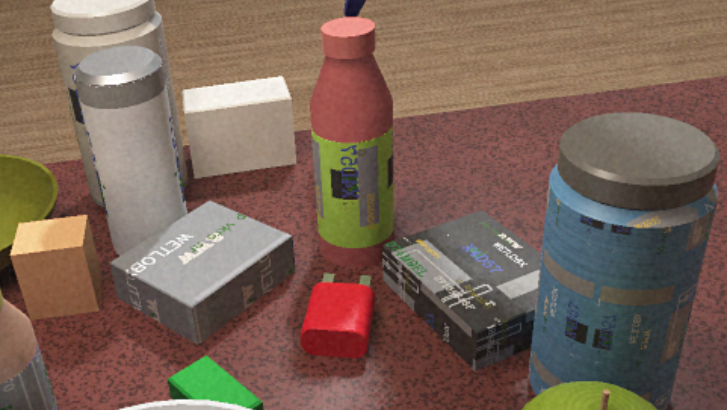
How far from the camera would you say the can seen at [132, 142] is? roughly 49.1 cm
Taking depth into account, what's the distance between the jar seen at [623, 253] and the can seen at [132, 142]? roughly 28.2 cm
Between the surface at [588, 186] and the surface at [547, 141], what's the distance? roughly 31.6 cm
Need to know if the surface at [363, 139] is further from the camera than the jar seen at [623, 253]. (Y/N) Y
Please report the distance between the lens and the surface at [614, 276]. roughly 36.6 cm
